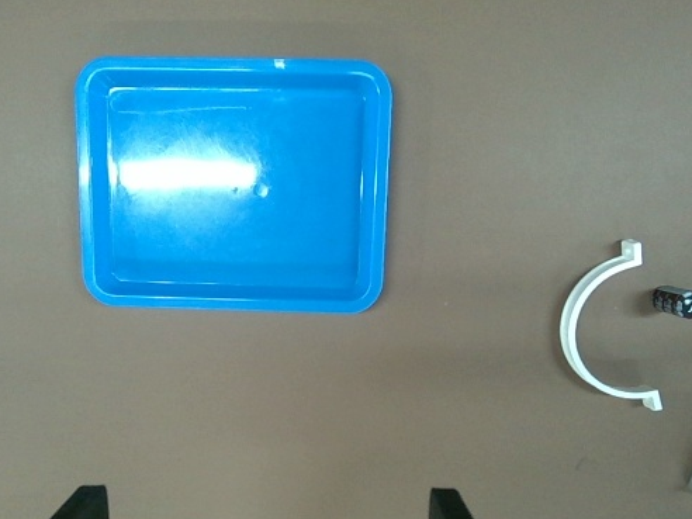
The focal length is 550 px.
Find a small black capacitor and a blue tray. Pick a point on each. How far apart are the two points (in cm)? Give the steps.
Small black capacitor: pixel (684, 303), depth ≈ 56.7 cm
Blue tray: pixel (234, 176), depth ≈ 60.6 cm
Difference across the image ≈ 49.7 cm
Depth difference = 60.6 − 56.7 = 3.9 cm
Distance = √(difference across the image² + depth difference²) = √(49.7² + 3.9²) = 49.9 cm
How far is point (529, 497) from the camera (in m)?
0.667
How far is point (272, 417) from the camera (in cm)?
65.7
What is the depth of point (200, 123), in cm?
59.7
